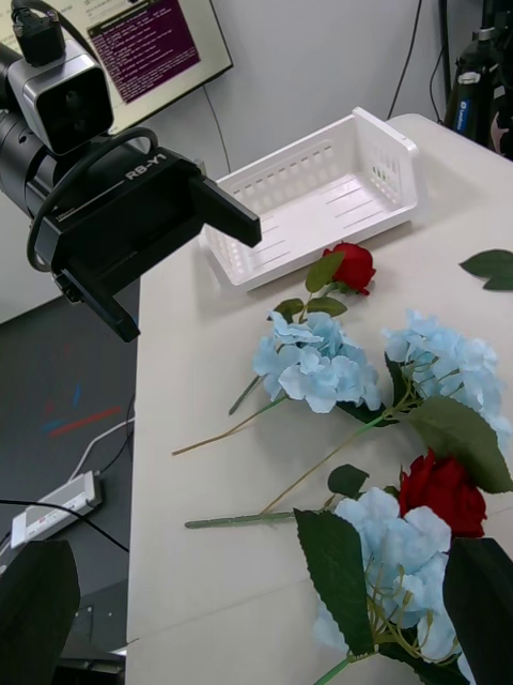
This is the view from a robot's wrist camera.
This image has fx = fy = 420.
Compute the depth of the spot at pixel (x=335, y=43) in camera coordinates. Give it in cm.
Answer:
200.8
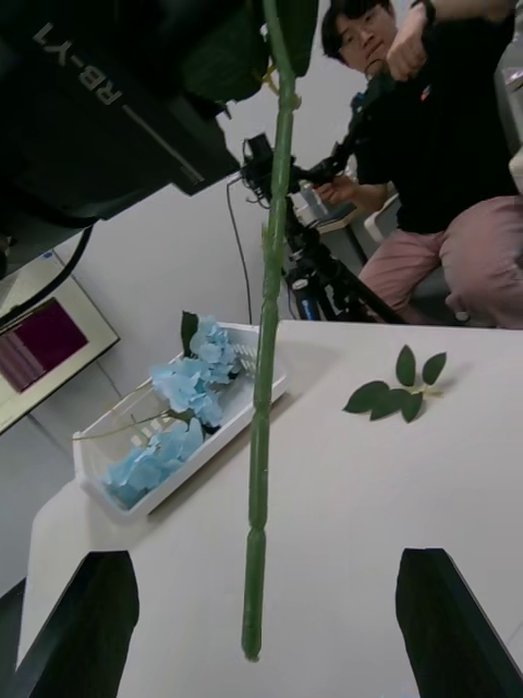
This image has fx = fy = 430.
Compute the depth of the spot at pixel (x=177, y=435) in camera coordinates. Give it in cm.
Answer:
65.3
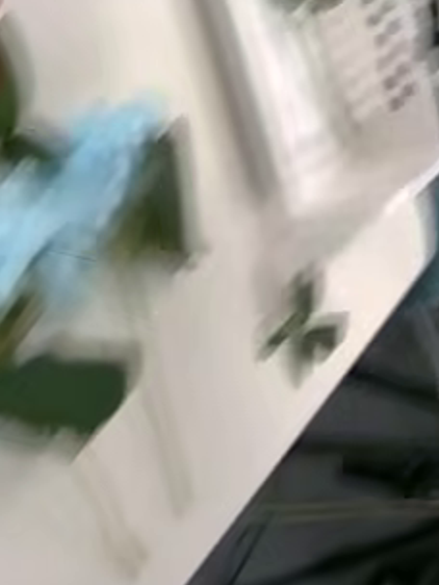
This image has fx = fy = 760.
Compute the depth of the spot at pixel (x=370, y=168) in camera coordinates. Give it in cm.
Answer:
87.7
